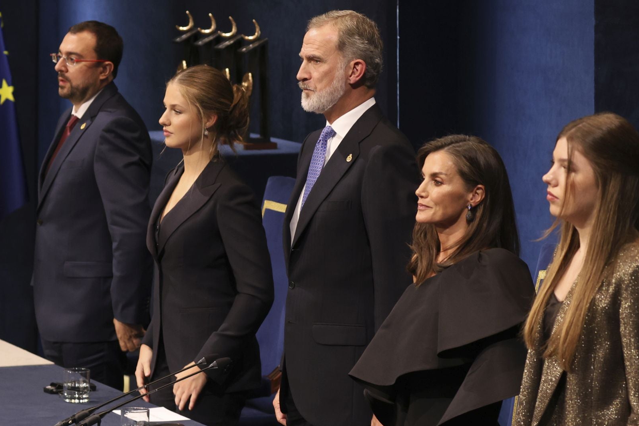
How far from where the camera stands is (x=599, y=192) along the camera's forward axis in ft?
13.5

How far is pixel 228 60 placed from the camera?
444 inches

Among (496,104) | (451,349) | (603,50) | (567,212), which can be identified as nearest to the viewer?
(567,212)

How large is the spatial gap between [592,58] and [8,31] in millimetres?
4236

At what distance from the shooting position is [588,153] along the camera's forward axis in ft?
13.5

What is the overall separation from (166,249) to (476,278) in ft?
5.42

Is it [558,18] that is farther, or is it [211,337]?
[558,18]

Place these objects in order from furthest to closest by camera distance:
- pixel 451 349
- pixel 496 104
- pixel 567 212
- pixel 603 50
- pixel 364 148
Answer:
pixel 496 104 → pixel 603 50 → pixel 364 148 → pixel 451 349 → pixel 567 212

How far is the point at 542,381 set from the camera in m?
4.25

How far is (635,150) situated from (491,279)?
0.87 m

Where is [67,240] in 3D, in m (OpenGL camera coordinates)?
(-0.94, -0.10, -8.14)

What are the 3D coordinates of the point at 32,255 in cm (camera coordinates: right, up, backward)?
(-158, -23, -1195)

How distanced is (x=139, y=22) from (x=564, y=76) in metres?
3.30

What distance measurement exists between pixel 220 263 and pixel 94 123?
1943mm

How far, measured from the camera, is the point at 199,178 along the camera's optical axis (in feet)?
21.0

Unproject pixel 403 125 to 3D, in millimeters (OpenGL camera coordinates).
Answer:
(441, 459, -11358)

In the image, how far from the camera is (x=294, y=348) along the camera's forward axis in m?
6.07

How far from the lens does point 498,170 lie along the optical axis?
5235mm

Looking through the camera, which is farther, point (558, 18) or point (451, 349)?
point (558, 18)

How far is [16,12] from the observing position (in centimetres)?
1171

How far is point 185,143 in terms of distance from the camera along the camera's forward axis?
6419mm

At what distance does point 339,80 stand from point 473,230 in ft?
3.17

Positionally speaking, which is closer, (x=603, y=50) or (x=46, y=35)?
(x=603, y=50)
